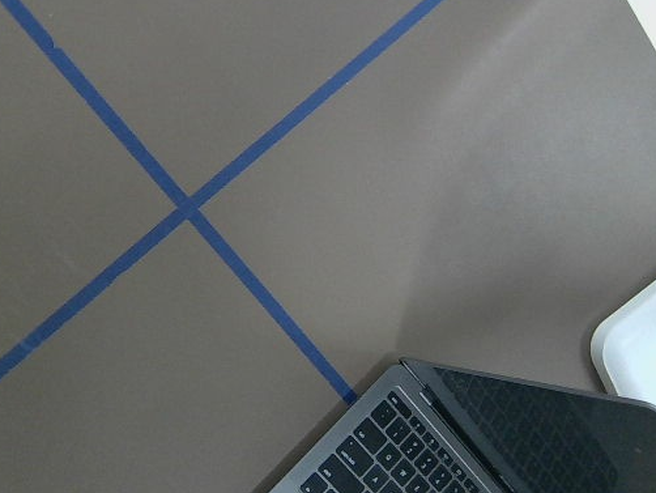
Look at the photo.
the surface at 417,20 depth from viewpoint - 45.9 cm
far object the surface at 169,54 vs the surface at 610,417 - the surface at 169,54
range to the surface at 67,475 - 40.5 cm
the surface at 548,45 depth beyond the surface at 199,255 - 7.9 cm
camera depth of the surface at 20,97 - 37.2 cm
